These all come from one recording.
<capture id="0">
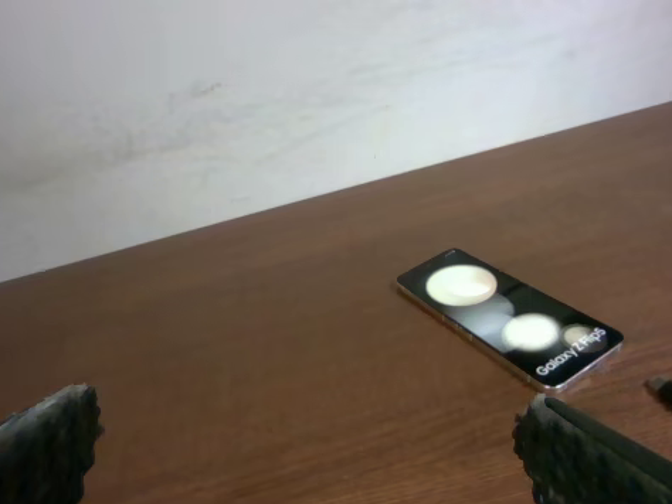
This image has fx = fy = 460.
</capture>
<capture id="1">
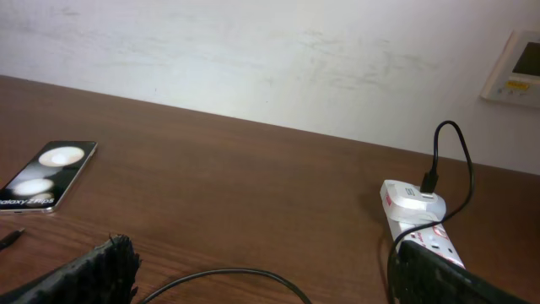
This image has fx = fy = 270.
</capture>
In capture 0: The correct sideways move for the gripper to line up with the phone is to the right.
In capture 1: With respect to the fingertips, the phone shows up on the left side of the frame.
